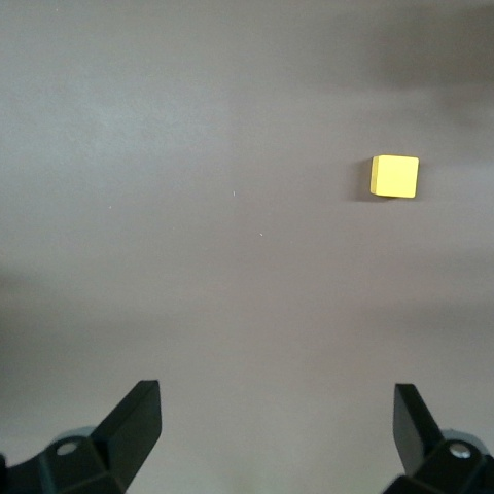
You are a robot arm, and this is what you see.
**Question:** How far to the left or right of where the gripper is pointing is the block in mm?
**Answer:** right: 122 mm

**Question:** What's the approach distance from the fingertips to the block in mm?
**Answer:** about 343 mm

**Question:** Quick one: in the hand's frame, is the block up or down from the tool line, and how far in mm?
**Answer:** up: 109 mm

